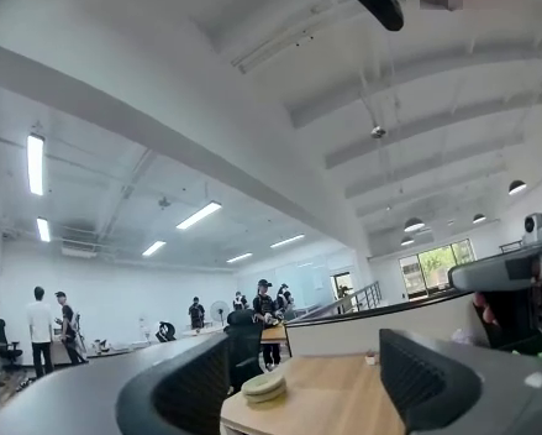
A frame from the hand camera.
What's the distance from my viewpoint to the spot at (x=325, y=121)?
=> 304.6 centimetres
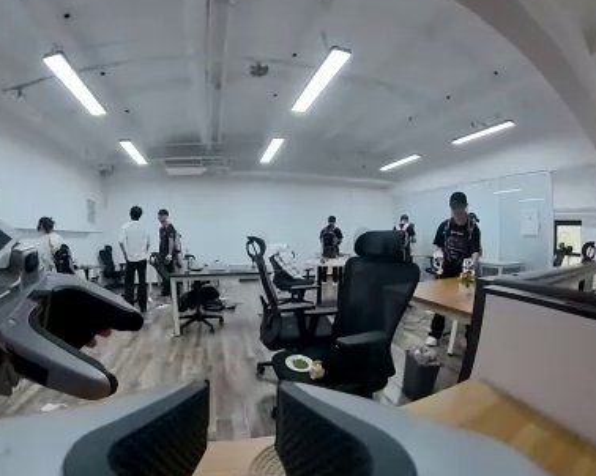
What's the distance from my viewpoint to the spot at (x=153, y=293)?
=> 451.0 centimetres
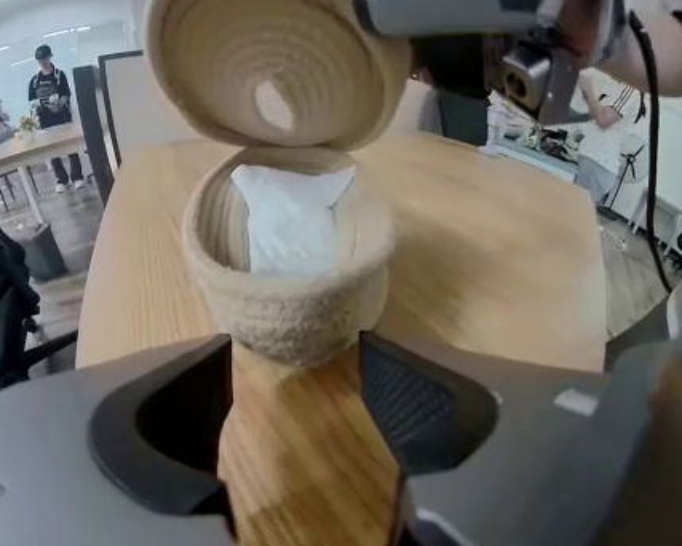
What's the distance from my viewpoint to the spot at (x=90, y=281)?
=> 14.1 centimetres
